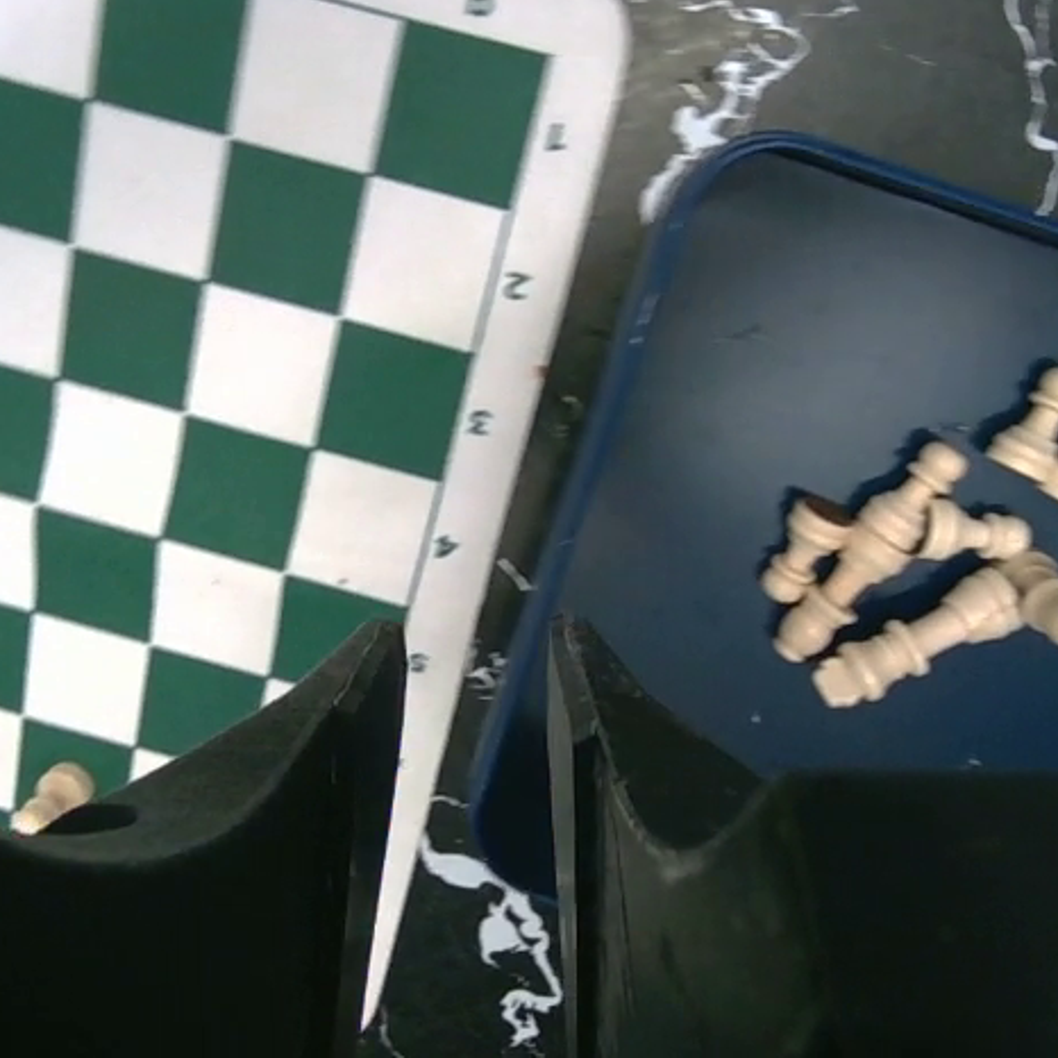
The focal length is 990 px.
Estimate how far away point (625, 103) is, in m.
0.237
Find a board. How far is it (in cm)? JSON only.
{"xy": [69, 253], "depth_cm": 25.9}
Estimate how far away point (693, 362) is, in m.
0.254
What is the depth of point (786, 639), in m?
0.265
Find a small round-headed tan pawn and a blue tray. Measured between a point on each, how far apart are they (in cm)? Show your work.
Small round-headed tan pawn: pixel (818, 518), depth ≈ 25.0 cm
Blue tray: pixel (857, 303), depth ≈ 24.6 cm
Gap in the image plane ≈ 5.5 cm
Depth gap = 25.0 − 24.6 = 0.4 cm
Distance = √(gap in the image plane² + depth gap²) = √(5.5² + 0.4²) = 5.5 cm
